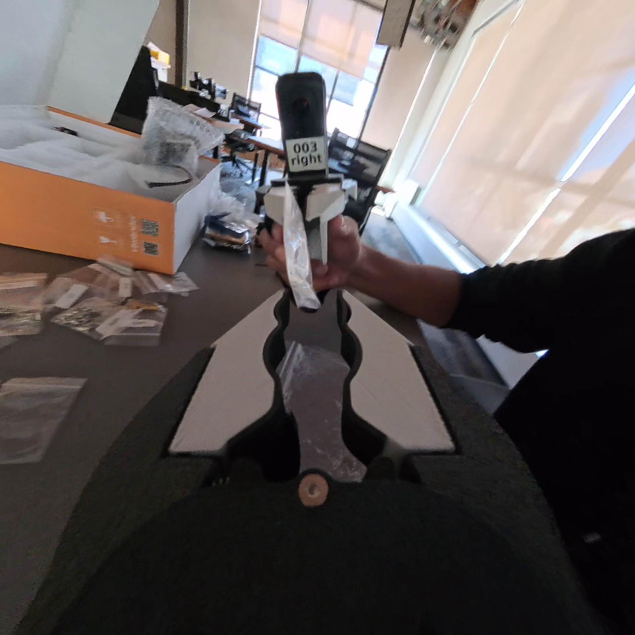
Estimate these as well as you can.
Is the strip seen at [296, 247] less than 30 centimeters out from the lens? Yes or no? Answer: yes
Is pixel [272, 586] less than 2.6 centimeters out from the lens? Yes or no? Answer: no
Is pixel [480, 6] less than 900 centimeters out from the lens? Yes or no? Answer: yes
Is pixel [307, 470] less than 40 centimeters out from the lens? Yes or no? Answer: yes
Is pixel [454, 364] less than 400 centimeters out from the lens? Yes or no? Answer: yes
